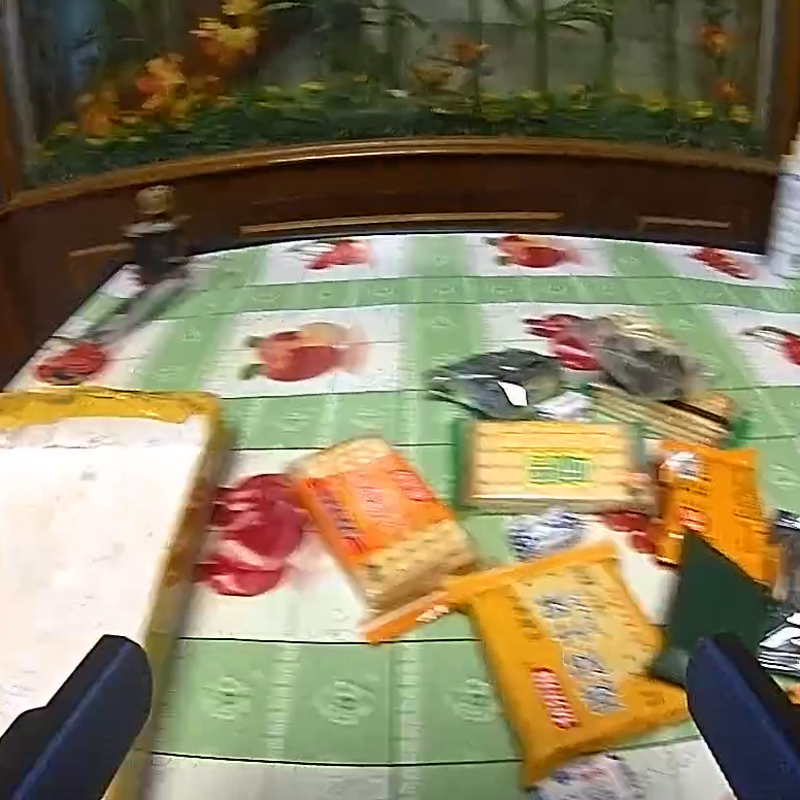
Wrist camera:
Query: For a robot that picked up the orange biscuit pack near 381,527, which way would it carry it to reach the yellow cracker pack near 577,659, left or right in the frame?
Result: Right
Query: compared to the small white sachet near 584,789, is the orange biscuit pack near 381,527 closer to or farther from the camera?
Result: Farther
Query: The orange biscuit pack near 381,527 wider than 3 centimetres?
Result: Yep
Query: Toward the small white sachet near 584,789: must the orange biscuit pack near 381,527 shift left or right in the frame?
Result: Right
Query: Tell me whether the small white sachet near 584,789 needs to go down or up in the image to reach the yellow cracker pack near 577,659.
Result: Up
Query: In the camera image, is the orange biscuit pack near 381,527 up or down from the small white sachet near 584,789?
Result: Up
